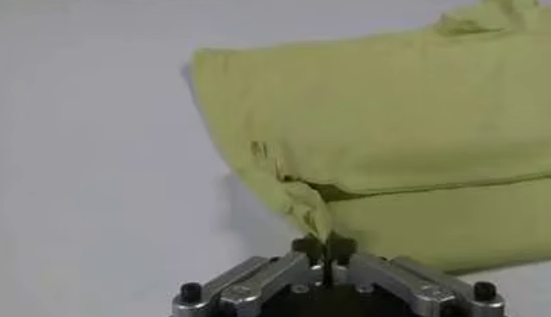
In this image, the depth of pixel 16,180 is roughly 292 millimeters.
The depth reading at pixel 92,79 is 393 millimeters.
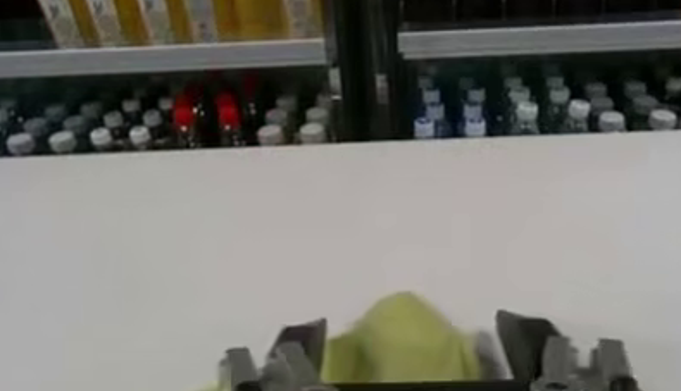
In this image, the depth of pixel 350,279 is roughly 268 millimeters.
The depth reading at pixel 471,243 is 280 millimeters.
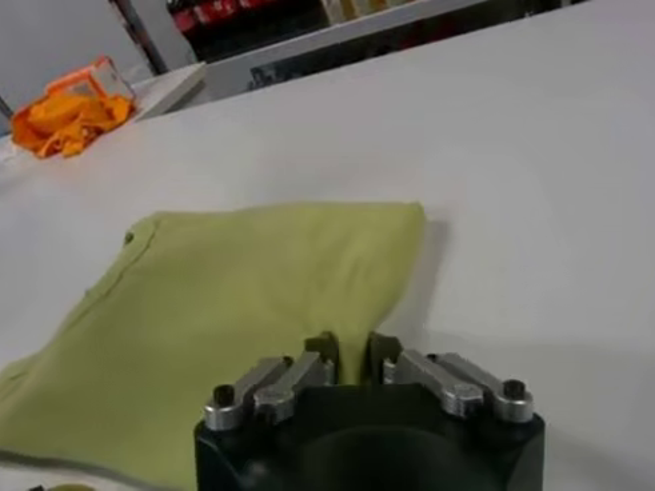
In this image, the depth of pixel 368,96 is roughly 490 millimeters.
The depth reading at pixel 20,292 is 460 millimeters.
